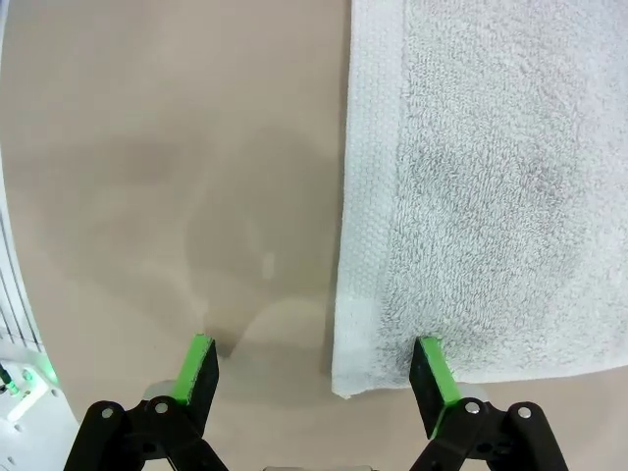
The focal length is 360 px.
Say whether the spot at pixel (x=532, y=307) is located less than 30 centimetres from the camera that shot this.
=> Yes
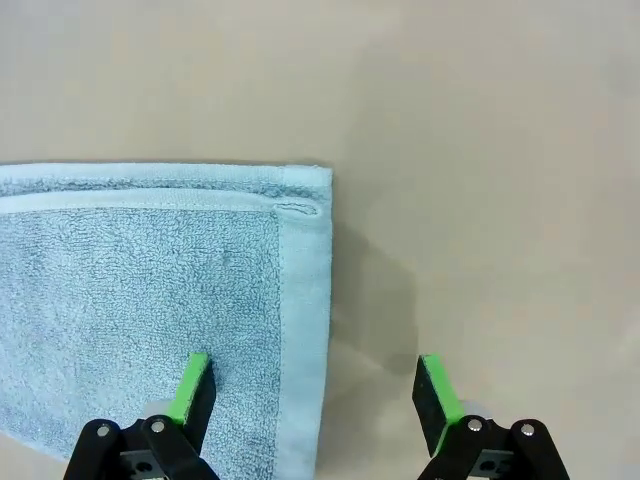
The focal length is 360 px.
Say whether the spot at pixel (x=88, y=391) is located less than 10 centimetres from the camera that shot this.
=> No
